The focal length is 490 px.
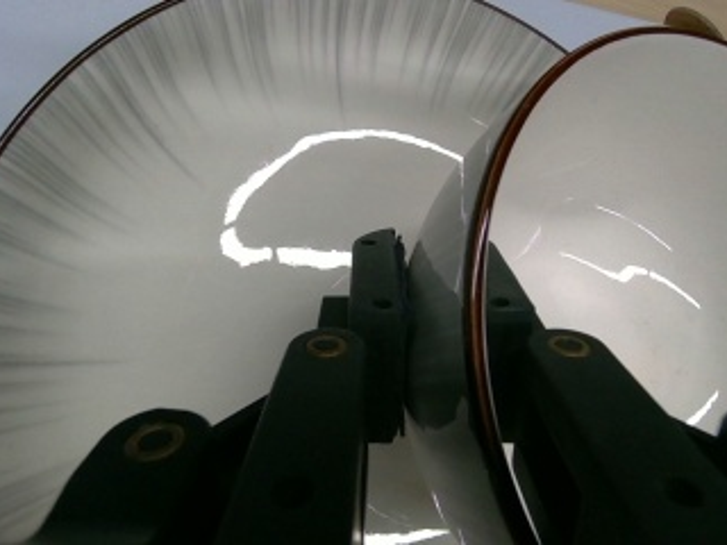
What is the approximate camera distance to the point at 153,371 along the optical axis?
109mm

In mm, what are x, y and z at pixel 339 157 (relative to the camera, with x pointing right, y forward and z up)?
(-6, 135, 31)

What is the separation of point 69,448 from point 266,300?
0.049 meters

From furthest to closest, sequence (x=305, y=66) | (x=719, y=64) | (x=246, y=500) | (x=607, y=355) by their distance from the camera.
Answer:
(x=305, y=66)
(x=719, y=64)
(x=607, y=355)
(x=246, y=500)

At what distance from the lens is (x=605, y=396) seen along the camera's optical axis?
6.2 centimetres

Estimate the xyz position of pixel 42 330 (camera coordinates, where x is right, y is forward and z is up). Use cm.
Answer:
(-6.0, 9.5, -1.1)

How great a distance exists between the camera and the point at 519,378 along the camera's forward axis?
77 millimetres

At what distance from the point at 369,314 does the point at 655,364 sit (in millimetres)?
120

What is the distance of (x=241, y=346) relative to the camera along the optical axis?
117mm

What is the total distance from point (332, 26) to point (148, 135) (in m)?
0.054

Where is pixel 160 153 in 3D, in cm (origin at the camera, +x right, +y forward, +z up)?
(-4.6, 11.3, 2.7)

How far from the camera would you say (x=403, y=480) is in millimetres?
120

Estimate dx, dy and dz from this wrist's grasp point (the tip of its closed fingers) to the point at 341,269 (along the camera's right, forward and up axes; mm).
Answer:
(-21, 18, 3)

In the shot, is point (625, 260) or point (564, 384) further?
point (625, 260)

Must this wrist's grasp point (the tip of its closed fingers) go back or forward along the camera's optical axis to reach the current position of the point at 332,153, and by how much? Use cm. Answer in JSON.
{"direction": "forward", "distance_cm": 2.4}

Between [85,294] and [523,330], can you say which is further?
[85,294]

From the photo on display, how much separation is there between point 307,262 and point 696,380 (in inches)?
5.02

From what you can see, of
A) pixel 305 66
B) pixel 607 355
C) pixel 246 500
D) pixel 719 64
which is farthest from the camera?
pixel 305 66

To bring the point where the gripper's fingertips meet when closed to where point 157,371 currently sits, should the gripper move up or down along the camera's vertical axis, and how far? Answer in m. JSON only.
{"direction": "down", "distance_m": 0.019}

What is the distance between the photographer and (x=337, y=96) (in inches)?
5.31

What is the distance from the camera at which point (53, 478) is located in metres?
0.093

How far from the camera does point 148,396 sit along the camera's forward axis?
108 millimetres

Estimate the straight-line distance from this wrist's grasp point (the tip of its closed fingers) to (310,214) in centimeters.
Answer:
3.9

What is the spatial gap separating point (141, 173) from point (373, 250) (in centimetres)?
5.5

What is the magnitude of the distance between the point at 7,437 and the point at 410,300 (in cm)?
7.3

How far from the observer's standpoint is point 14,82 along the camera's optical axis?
12.1 cm

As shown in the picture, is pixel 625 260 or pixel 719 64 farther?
pixel 625 260
